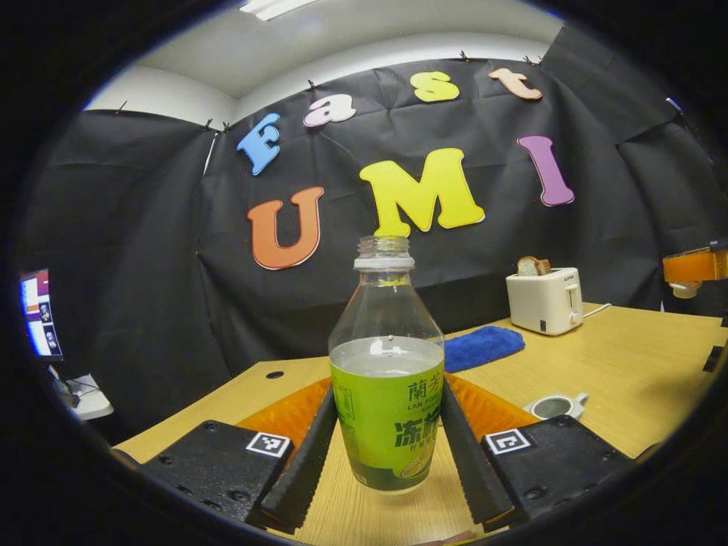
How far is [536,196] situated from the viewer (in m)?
0.561

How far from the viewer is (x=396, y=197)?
0.650 metres

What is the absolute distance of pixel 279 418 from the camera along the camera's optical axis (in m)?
0.085

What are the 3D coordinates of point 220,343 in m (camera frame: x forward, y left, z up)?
(0.703, 0.512, -0.277)

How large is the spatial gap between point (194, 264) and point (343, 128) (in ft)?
2.477

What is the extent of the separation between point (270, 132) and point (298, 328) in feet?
2.897

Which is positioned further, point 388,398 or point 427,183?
point 427,183

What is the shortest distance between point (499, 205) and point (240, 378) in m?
0.915

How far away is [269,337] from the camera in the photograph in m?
0.726

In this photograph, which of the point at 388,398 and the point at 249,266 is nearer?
the point at 388,398

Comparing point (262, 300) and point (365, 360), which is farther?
point (262, 300)

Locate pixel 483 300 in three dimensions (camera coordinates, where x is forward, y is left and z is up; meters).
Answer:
(0.613, -0.335, -0.089)

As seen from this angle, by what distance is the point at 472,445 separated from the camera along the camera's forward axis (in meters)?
0.059

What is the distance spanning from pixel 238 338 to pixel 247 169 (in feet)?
2.349

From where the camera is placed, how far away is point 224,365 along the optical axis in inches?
26.85

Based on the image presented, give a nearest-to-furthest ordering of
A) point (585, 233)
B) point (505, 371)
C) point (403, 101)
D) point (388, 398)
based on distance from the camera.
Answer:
1. point (388, 398)
2. point (505, 371)
3. point (585, 233)
4. point (403, 101)

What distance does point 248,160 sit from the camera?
31.09 inches

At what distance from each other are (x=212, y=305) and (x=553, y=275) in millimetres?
1007

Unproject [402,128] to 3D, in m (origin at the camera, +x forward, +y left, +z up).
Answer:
(0.659, -0.115, 0.548)

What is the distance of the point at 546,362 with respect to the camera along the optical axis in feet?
1.013

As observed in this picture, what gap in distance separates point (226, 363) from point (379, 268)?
0.851m

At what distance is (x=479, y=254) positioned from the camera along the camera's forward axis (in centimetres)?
60.3

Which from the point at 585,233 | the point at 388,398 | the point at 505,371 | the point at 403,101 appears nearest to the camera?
the point at 388,398
